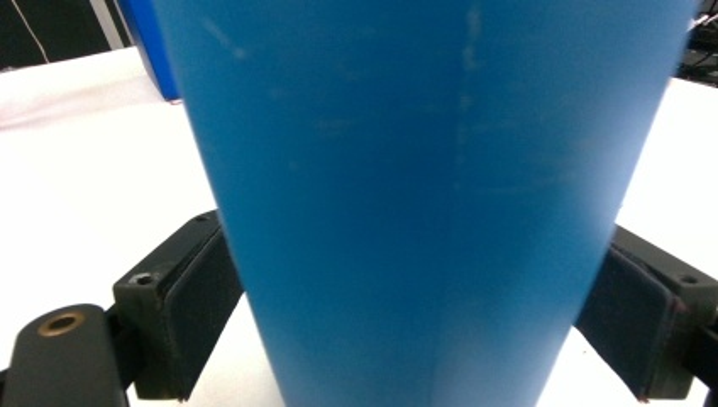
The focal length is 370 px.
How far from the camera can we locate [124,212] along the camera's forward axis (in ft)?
0.68

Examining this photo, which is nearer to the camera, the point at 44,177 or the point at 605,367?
the point at 605,367

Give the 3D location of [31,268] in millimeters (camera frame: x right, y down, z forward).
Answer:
(-159, 32, 178)

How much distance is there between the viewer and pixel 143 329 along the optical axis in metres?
0.07

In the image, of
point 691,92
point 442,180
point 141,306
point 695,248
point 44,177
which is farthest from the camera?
point 691,92

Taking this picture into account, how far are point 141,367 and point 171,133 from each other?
0.25 meters

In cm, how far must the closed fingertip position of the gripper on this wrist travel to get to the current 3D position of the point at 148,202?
16.7

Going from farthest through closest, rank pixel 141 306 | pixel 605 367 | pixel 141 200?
pixel 141 200 → pixel 605 367 → pixel 141 306

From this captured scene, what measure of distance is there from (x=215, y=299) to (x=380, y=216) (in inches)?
2.19

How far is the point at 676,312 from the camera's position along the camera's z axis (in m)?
0.06

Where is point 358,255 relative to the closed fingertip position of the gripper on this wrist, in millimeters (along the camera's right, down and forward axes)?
(-9, 0, -67)

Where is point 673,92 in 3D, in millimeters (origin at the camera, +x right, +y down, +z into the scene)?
(260, -91, 301)

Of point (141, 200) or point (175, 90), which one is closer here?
point (141, 200)

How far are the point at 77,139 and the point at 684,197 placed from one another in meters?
0.41

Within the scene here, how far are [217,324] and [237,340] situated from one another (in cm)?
6.8

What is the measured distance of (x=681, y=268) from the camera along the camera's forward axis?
66mm

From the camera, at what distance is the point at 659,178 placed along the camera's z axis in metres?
0.21

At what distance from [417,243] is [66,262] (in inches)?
8.07

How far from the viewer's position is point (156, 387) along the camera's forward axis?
2.73 inches

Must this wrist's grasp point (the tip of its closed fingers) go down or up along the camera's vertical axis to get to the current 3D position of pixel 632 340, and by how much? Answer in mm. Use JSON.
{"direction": "down", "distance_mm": 19}

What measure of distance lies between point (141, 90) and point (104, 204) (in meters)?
0.19

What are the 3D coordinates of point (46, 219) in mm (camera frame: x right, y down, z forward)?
(-176, 9, 207)

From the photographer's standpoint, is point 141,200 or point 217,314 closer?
point 217,314

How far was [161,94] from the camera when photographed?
0.32 meters

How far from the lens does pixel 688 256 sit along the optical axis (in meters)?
0.17

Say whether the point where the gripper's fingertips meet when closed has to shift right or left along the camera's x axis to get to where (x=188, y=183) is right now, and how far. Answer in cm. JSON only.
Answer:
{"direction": "left", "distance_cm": 11.4}

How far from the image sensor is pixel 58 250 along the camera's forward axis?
187 millimetres
